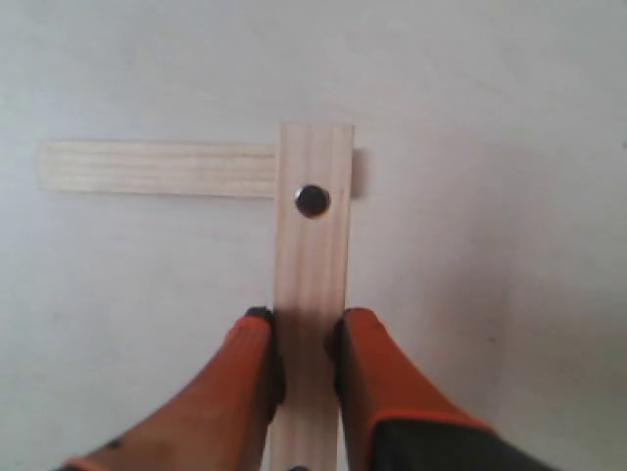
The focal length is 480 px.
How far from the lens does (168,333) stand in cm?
17.6

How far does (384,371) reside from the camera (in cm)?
8.0

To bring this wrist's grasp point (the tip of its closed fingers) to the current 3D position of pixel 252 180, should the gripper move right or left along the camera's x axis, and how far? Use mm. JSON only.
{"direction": "left", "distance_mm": 20}

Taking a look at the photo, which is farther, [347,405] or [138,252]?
[138,252]

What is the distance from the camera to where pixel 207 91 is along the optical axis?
0.554 ft

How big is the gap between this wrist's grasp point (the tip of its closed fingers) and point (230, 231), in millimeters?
64

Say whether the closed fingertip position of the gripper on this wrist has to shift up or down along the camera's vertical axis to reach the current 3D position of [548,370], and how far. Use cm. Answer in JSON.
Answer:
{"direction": "down", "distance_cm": 2.1}

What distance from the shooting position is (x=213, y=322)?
17.4 cm

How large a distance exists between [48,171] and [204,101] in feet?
0.202

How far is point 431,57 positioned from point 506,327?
0.094 meters

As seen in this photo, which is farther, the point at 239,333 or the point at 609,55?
the point at 609,55

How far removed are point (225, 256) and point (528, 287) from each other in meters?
0.104

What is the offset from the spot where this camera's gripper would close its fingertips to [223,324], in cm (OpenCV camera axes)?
(-3.1, 0.7, 5.4)

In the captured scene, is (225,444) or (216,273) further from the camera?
(216,273)

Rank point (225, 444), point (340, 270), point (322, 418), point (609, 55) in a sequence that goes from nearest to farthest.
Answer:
point (225, 444)
point (322, 418)
point (340, 270)
point (609, 55)

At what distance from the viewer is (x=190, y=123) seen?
17.0 cm

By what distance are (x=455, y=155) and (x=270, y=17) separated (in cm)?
7.8

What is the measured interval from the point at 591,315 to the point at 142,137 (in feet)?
0.540

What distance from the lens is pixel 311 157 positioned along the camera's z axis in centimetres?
10.2

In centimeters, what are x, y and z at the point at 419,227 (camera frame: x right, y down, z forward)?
(3.7, 0.4, 16.6)

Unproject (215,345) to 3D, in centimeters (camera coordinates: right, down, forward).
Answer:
(-3.5, 4.7, 17.5)

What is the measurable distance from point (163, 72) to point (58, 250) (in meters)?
0.075

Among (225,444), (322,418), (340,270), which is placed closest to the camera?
(225,444)

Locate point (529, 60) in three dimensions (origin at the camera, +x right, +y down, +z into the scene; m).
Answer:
(0.071, -0.050, 0.159)

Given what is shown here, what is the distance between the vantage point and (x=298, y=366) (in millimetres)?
88

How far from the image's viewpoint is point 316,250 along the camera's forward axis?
10.5cm

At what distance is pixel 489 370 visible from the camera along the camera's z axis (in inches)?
6.57
